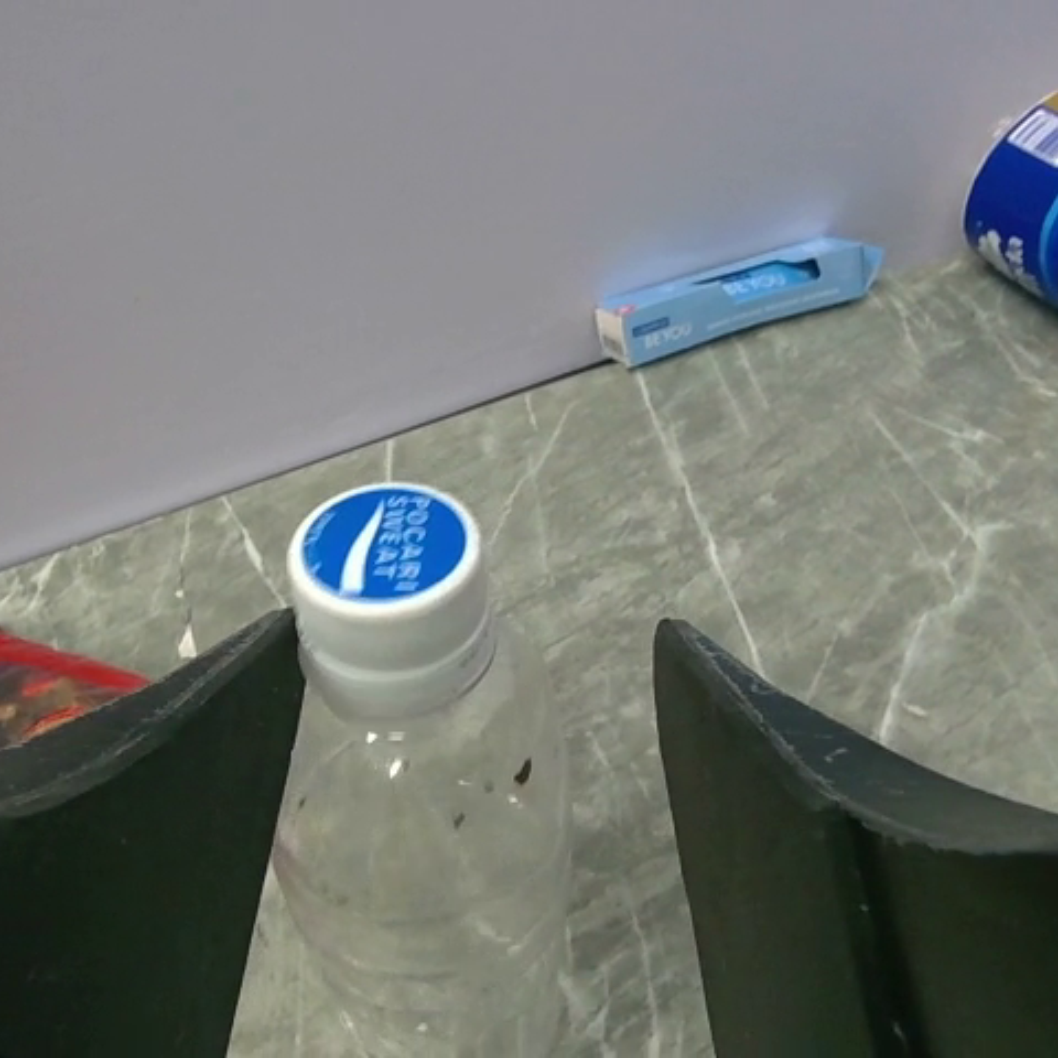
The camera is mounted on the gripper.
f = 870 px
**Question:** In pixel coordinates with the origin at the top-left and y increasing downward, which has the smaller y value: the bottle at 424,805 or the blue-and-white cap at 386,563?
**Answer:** the blue-and-white cap

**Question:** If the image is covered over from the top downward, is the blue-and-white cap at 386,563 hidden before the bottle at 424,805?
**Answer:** yes

